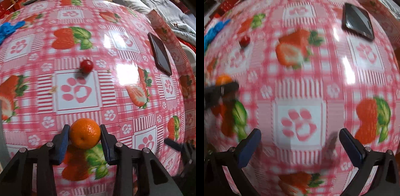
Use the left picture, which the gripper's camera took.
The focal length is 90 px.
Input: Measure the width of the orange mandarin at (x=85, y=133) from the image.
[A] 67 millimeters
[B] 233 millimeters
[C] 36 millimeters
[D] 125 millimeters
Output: C
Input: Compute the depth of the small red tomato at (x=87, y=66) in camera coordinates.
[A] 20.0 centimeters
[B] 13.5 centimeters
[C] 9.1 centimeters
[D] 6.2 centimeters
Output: B
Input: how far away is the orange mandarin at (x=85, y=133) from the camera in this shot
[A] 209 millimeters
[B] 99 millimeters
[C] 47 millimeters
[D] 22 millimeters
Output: B
